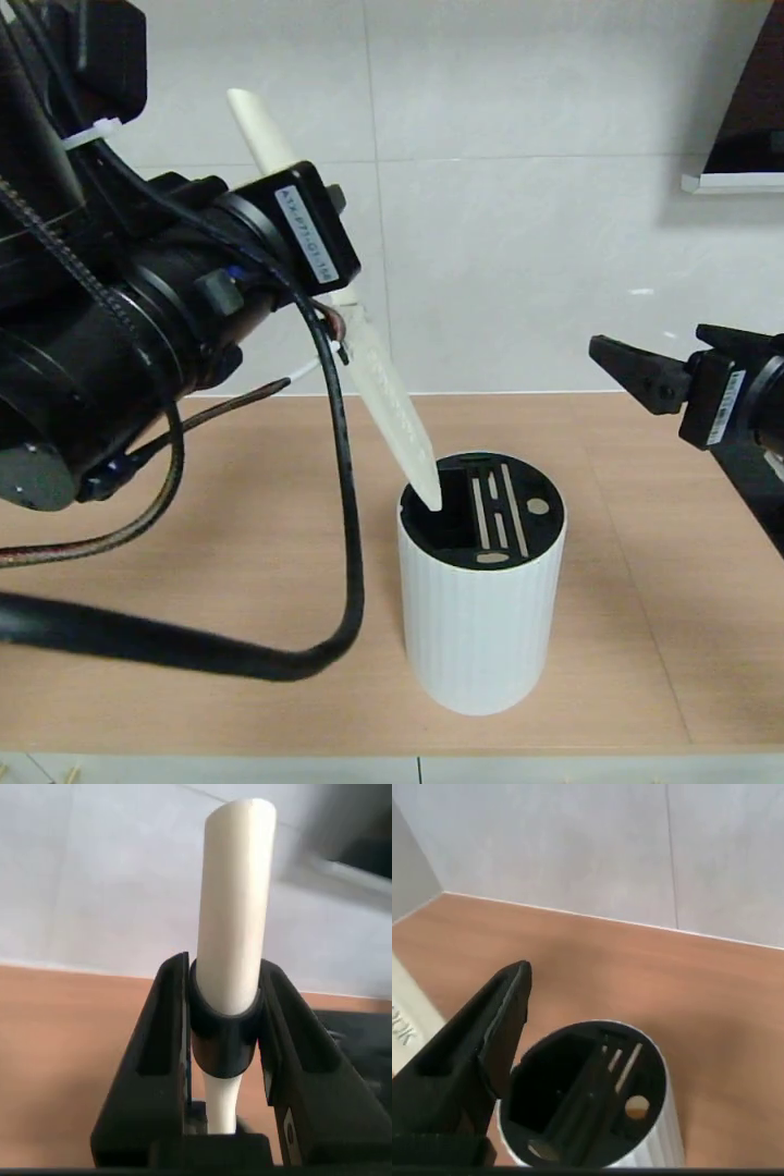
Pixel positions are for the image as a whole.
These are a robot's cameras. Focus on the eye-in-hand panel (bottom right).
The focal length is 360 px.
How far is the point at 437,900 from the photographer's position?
45.98 inches

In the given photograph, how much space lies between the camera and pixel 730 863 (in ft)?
1.930

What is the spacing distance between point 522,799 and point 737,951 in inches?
22.12

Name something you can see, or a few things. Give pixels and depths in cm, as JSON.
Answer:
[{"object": "holder", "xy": [588, 1099], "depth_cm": 30.0}]

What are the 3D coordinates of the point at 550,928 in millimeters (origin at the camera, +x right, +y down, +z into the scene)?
(-90, -129, 910)

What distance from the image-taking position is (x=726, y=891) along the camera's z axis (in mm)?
627

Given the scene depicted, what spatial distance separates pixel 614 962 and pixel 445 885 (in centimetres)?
67.8

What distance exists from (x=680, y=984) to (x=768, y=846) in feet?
0.931

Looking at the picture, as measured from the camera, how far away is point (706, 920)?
699 millimetres

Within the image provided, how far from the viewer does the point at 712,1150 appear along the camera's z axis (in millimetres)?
425

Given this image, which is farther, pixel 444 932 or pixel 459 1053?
pixel 444 932

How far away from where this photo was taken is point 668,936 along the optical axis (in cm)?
75.1

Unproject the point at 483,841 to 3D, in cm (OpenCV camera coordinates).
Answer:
(-26.4, -35.6, 95.4)

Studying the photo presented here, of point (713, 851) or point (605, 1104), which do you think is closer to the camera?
point (605, 1104)

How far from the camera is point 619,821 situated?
673mm

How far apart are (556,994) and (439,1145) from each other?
67.4cm

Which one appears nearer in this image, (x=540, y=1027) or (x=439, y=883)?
(x=540, y=1027)

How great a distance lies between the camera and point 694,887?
666 mm
